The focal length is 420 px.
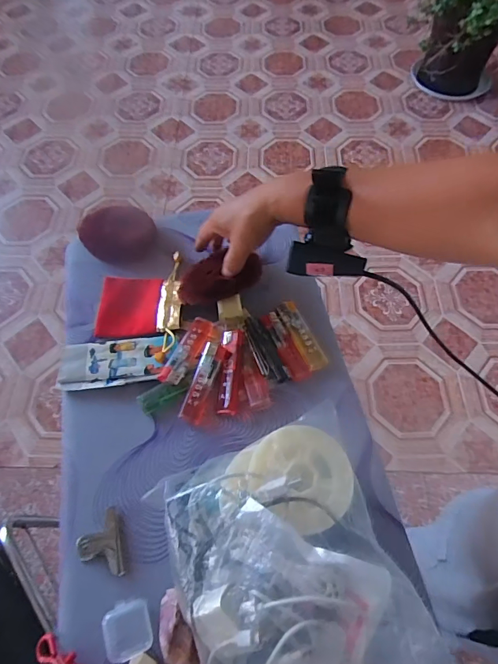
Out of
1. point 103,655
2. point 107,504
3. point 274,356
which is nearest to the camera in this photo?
point 103,655

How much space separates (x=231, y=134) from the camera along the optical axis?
69.57 inches

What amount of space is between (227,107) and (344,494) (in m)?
1.893

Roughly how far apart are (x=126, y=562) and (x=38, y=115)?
2048mm

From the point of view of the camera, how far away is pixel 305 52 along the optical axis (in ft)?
6.680

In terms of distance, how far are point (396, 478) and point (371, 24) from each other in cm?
227.6

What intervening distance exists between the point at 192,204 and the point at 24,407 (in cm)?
88.5

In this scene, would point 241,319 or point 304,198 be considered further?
point 241,319

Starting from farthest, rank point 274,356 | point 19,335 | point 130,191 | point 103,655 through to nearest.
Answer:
point 130,191 → point 19,335 → point 274,356 → point 103,655

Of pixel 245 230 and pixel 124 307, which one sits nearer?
pixel 245 230

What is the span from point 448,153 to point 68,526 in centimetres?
187.4

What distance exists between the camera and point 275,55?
79.32 inches

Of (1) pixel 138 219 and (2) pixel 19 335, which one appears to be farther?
(2) pixel 19 335

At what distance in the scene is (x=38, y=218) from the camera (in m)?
1.538

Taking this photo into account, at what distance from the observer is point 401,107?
1802 mm

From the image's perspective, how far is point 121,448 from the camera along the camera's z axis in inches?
15.92

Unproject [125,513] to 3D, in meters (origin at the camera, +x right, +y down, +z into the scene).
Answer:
(-0.112, 0.164, 0.380)

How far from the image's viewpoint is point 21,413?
3.876 ft

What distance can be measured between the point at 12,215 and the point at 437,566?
5.506 ft

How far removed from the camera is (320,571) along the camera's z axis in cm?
28.9

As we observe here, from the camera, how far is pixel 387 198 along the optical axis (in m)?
0.326

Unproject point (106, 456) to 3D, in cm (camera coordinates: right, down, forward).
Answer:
(-13.6, 11.9, 40.1)

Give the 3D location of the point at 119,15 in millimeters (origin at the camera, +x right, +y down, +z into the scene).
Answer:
(-690, -1683, 2238)
